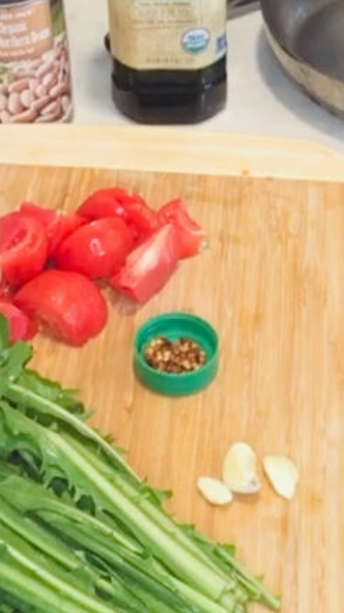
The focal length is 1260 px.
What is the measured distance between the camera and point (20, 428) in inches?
25.2

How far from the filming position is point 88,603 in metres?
0.59

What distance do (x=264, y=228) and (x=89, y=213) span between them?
110 mm

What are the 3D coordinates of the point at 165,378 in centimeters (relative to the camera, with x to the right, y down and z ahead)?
(0, 4, 69)

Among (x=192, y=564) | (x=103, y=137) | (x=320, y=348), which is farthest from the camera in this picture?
(x=103, y=137)

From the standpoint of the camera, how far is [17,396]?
2.17 feet

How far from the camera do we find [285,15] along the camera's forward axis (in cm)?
95

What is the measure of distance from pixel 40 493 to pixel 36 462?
0.03 metres

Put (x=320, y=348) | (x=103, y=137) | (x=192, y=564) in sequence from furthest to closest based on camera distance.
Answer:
1. (x=103, y=137)
2. (x=320, y=348)
3. (x=192, y=564)

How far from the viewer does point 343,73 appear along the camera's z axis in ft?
2.98

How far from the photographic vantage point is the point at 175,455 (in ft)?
2.21

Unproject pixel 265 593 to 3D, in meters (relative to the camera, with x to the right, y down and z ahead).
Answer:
(0.04, 0.13, 0.61)

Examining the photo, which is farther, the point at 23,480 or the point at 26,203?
the point at 26,203

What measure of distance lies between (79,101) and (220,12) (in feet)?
0.46

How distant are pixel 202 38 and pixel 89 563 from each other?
14.6 inches

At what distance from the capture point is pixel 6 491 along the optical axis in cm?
62

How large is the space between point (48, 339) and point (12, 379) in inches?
3.3

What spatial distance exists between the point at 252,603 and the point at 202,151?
1.10ft

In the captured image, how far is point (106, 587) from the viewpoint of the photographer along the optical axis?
602 mm

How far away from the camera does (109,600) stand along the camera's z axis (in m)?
0.60

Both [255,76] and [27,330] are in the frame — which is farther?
[255,76]

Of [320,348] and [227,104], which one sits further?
[227,104]

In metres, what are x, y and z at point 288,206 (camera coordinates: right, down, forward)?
(0.07, -0.06, 0.80)
